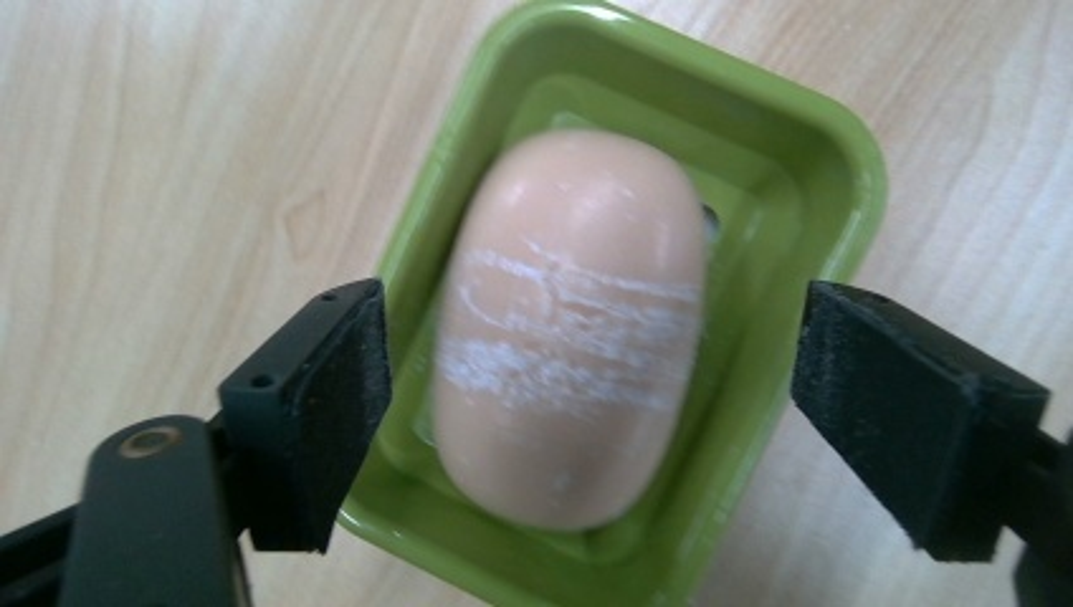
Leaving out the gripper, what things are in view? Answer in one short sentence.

A peach soap-like bar, a green tray and a light wood-grain surface are in view.

How much is the width of the peach soap bar located at (570, 335)? I need it in mm. Roughly is fine.

That'd be about 57 mm.

What is the longest measurement of the peach soap bar located at (570, 335)? I need it in mm. Roughly is fine.

Maybe 87 mm.

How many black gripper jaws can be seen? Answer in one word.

Two

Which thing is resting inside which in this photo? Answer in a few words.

peach bar in green tray

